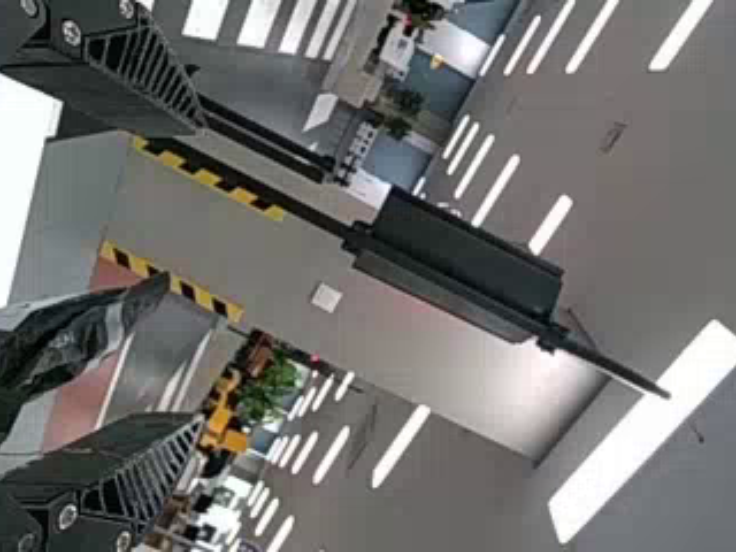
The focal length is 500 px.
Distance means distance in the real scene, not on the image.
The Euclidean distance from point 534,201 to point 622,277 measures 7.0 feet.
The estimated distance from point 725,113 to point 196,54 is 9.4 feet.
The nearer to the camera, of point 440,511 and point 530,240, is point 440,511.
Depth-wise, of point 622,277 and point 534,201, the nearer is point 622,277.
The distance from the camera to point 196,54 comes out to 8.2 feet.
